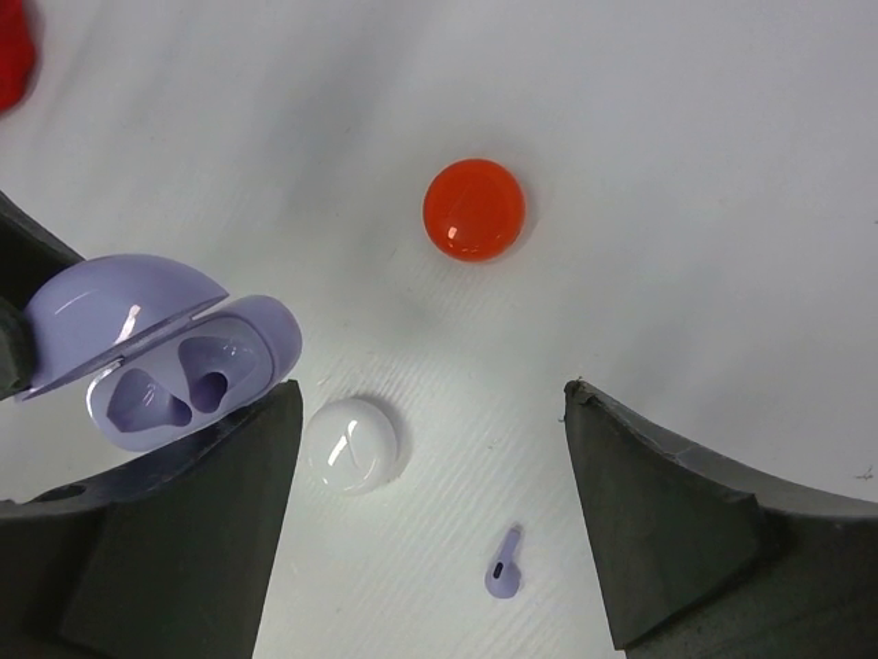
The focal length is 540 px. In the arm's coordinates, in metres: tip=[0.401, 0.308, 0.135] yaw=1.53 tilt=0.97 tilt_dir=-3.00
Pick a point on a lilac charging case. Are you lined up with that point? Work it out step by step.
Lilac charging case: at (114, 316)
Going straight down, the gripper lands at: (495, 378)
Gap right in the image ~ -0.038 m
Gap up in the image ~ 0.015 m
Image right, in the arm's axes = (cos(yaw), sin(yaw)) = (cos(1.53), sin(1.53)) = (0.041, 0.999)
Image up, in the arm's axes = (-sin(yaw), cos(yaw)) = (-0.999, 0.041)
Move = gap right * image right + gap up * image up = -0.038 * (0.041, 0.999) + 0.015 * (-0.999, 0.041) = (-0.017, -0.037) m
Target = tip + move = (0.401, 0.308) + (-0.017, -0.037) = (0.384, 0.271) m
Length of the move = sqrt((-0.017)**2 + (-0.037)**2) = 0.041 m
Lined up (within 0.02 m)? 0.041 >= 0.02, so no
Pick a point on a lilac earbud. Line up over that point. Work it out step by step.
Lilac earbud: at (504, 575)
Going straight down, the gripper lands at: (495, 378)
Gap right in the image ~ 0.005 m
Gap up in the image ~ -0.093 m
Image right, in the arm's axes = (cos(yaw), sin(yaw)) = (cos(1.53), sin(1.53)) = (0.041, 0.999)
Image up, in the arm's axes = (-sin(yaw), cos(yaw)) = (-0.999, 0.041)
Move = gap right * image right + gap up * image up = 0.005 * (0.041, 0.999) + (-0.093) * (-0.999, 0.041) = (0.093, 0.001) m
Target = tip + move = (0.401, 0.308) + (0.093, 0.001) = (0.494, 0.309) m
Length of the move = sqrt(0.093**2 + 0.001**2) = 0.093 m
Lined up already (within 0.02 m)? 0.093 >= 0.02, so no
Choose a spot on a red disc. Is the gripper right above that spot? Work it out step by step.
Red disc: at (473, 202)
Going straight down, the gripper lands at: (495, 378)
Gap right in the image ~ -0.007 m
Gap up in the image ~ 0.084 m
Image right, in the arm's axes = (cos(yaw), sin(yaw)) = (cos(1.53), sin(1.53)) = (0.041, 0.999)
Image up, in the arm's axes = (-sin(yaw), cos(yaw)) = (-0.999, 0.041)
Move = gap right * image right + gap up * image up = -0.007 * (0.041, 0.999) + 0.084 * (-0.999, 0.041) = (-0.084, -0.004) m
Target = tip + move = (0.401, 0.308) + (-0.084, -0.004) = (0.317, 0.304) m
Length of the move = sqrt((-0.084)**2 + (-0.004)**2) = 0.084 m
Lined up (within 0.02 m)? 0.084 >= 0.02, so no
